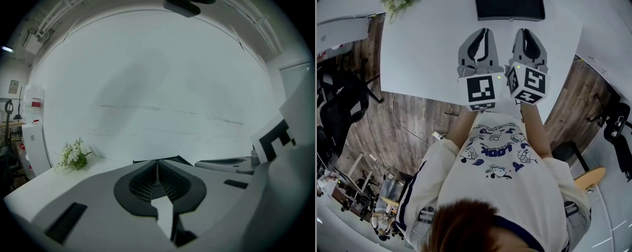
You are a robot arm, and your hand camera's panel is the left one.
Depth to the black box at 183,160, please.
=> 317 millimetres
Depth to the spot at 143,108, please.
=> 335 millimetres
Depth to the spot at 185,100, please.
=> 338 millimetres
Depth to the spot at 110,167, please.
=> 296 millimetres
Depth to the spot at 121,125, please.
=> 339 millimetres
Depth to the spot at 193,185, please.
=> 46 millimetres
